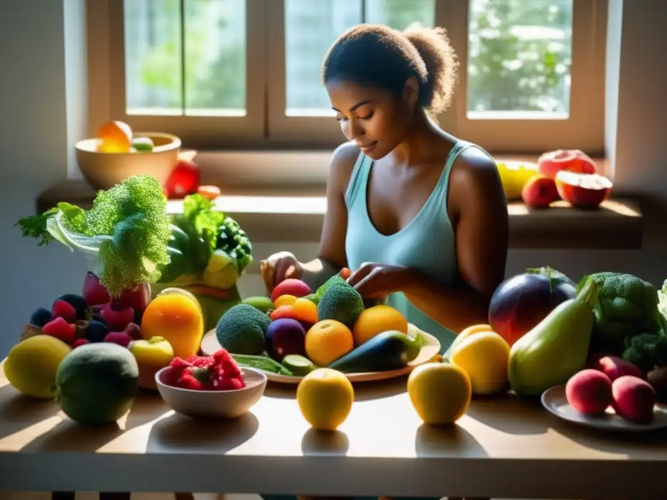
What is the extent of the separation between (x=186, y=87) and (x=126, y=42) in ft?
0.74

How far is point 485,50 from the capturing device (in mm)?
3038

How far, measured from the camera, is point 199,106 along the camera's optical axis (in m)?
3.12

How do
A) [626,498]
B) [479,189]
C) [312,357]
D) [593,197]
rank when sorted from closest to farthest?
[626,498]
[312,357]
[479,189]
[593,197]

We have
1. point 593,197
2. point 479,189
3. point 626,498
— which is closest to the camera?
point 626,498

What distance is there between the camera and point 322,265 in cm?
208

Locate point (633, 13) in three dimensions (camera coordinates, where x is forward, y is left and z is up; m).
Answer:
(2.78, -0.84, 0.66)

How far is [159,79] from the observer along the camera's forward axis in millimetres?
3091

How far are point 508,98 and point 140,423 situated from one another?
2076 mm

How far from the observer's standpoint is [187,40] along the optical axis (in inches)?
120

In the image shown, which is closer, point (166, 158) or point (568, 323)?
point (568, 323)

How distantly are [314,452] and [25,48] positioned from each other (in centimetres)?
202

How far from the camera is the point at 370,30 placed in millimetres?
1794

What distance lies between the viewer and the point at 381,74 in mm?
1776

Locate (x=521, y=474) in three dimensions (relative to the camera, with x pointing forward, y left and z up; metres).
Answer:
(1.19, -0.22, -0.27)

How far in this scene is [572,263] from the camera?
2883mm

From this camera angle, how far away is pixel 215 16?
9.96 feet

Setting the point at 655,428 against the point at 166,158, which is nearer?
the point at 655,428

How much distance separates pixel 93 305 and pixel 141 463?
474 mm

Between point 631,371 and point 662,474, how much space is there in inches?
6.7

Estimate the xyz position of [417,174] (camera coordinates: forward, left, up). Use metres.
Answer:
(2.01, -0.17, 0.15)

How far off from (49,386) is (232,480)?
0.32 meters
